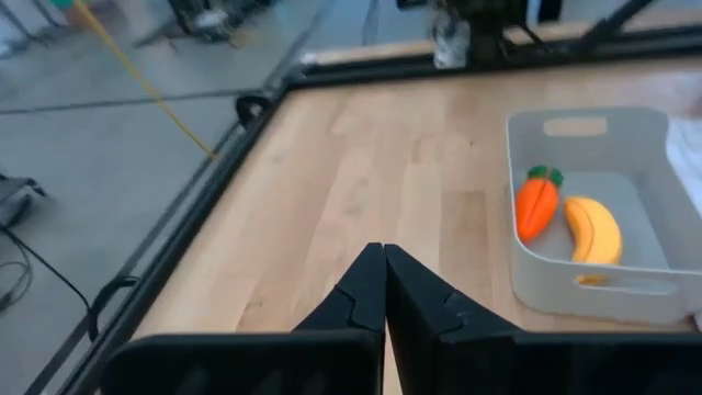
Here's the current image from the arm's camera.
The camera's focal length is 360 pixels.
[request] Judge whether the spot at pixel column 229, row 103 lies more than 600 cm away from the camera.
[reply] no
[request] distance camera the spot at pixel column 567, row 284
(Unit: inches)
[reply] Estimated at 10 in.
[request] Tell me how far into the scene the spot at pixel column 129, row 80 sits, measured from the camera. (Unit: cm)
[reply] 335 cm.
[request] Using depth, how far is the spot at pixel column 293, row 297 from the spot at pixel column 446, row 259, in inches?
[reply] Straight line: 6 in.
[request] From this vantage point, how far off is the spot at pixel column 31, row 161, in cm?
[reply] 254 cm or so.
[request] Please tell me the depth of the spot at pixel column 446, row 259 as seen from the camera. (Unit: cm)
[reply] The depth is 35 cm.
